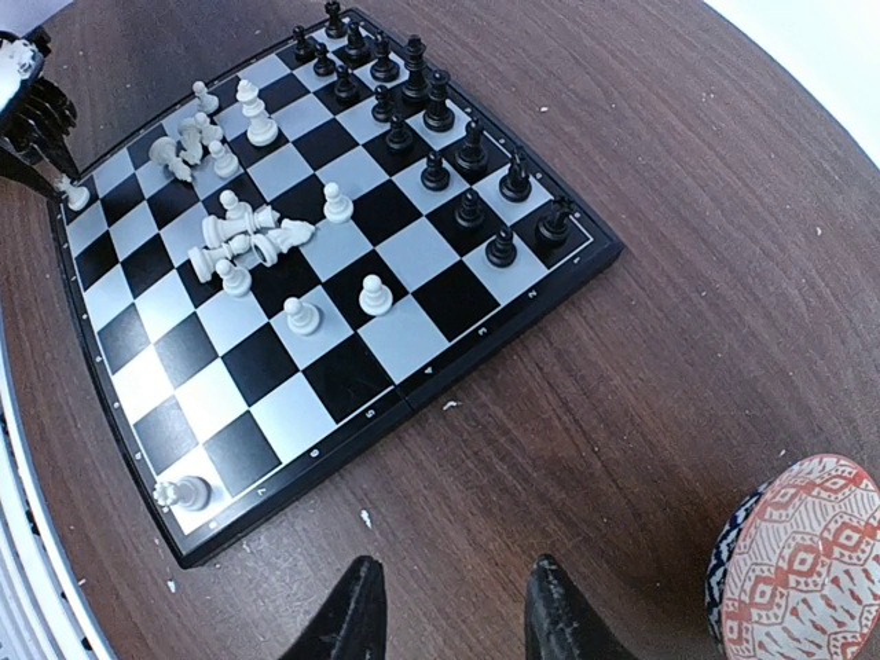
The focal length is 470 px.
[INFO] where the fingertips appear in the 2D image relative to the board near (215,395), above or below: below
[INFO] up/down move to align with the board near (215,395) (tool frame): down 3 cm
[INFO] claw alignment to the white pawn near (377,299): left 3 cm, up 1 cm
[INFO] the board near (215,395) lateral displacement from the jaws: left 12 cm
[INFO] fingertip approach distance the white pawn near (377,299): 14 cm
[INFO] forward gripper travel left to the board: 11 cm
